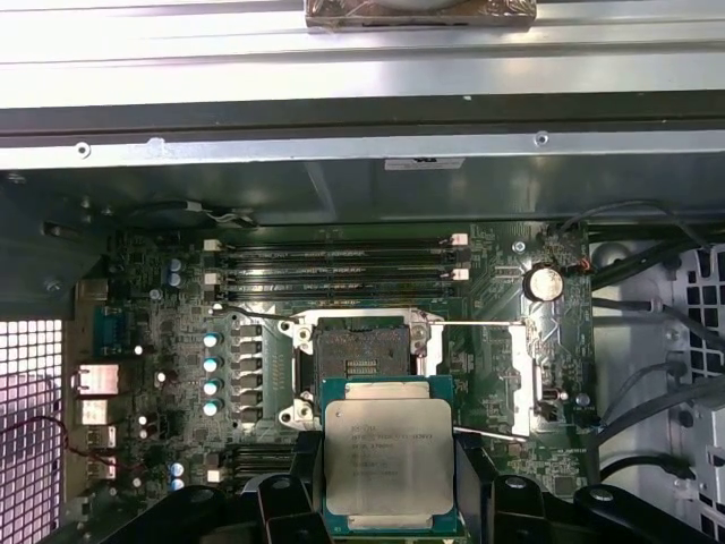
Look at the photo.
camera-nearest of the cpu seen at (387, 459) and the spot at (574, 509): the spot at (574, 509)
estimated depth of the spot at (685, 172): 18 cm
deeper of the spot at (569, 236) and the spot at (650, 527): the spot at (569, 236)
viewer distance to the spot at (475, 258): 28 cm
